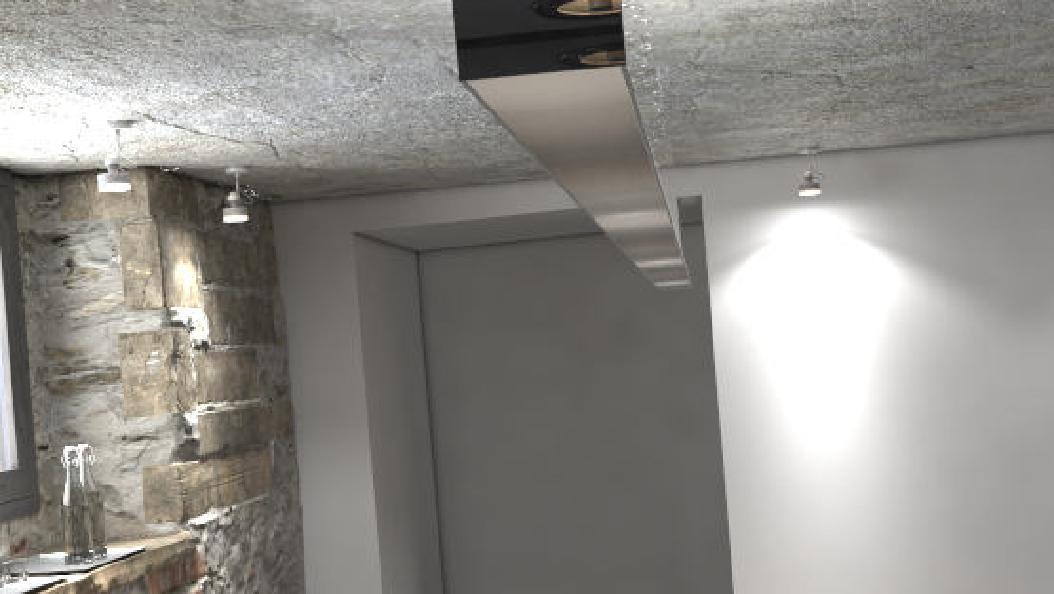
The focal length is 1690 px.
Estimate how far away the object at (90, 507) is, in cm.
437.1
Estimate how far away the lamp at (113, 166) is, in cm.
406.8
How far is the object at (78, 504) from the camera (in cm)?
427.8
